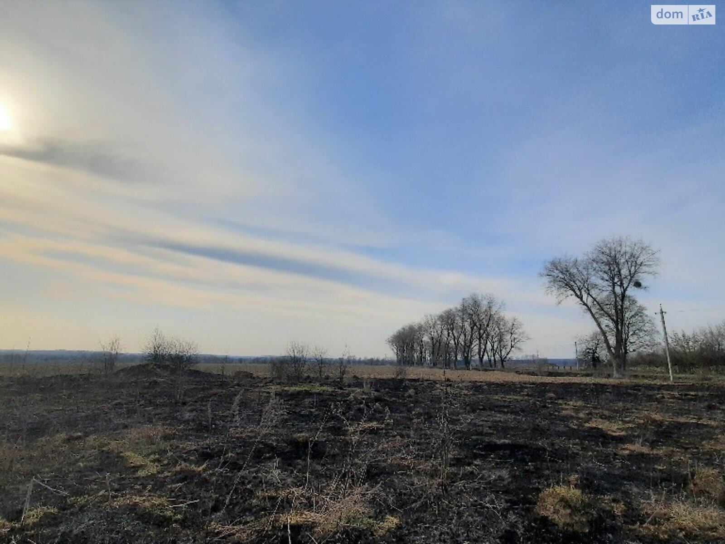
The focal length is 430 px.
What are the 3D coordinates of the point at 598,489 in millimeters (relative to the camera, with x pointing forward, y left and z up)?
(6359, -3494, -3219)

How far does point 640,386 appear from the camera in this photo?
992 inches

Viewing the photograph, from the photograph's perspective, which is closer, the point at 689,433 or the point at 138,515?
the point at 138,515

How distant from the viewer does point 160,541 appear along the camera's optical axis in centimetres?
477

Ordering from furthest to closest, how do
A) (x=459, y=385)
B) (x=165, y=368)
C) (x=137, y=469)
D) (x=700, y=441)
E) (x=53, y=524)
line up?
(x=165, y=368)
(x=459, y=385)
(x=700, y=441)
(x=137, y=469)
(x=53, y=524)

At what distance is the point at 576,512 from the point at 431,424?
565 centimetres

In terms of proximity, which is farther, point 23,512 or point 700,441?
point 700,441

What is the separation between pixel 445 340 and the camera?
74.6 metres

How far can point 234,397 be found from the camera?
54.4 feet

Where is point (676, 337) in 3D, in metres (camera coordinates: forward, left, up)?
(45.09, -32.90, -6.91)

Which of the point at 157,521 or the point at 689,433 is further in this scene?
the point at 689,433

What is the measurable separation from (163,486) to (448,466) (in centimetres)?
445

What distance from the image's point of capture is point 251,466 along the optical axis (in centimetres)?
729

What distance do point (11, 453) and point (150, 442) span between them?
2.35 m

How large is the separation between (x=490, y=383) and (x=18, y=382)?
1060 inches

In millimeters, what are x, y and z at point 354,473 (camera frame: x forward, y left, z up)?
(6500, 127, -3044)

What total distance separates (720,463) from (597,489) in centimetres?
325

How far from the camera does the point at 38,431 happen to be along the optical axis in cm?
1045

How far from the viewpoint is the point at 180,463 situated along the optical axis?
7363 mm

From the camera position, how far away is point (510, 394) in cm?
1970

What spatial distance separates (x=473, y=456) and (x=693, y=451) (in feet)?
15.3

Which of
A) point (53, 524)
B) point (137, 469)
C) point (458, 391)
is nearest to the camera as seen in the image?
point (53, 524)

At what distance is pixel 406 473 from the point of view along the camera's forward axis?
699 centimetres
